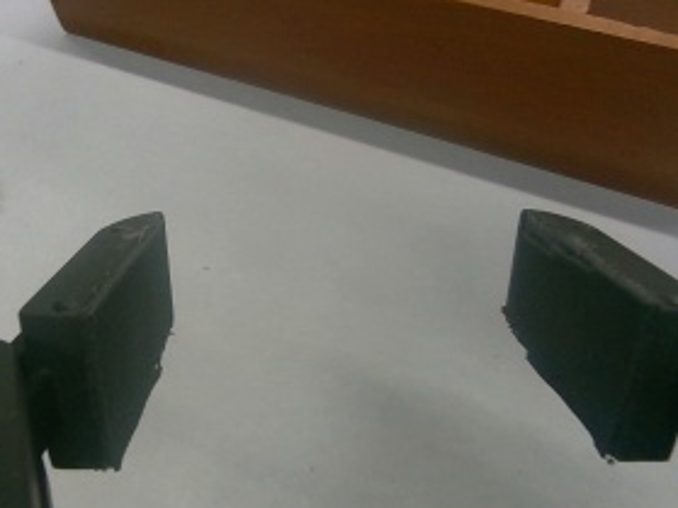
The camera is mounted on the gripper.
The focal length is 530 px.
What distance separates the spot at pixel column 25, row 390 from the camera?
A) 6.2 centimeters
B) 12.3 centimeters
A
The spot at pixel column 472, row 224 closer than 8 centimeters to the lens?
A) No
B) Yes
A
Give me the direct distance from the spot at pixel column 472, row 224 to the spot at pixel column 49, row 217.
A) 13.5 centimeters
B) 6.8 centimeters
A
Estimate the distance from the camera to the spot at pixel column 188, row 1.
A) 83.0 centimeters
B) 38.8 centimeters
C) 18.1 centimeters
D) 8.5 centimeters
C
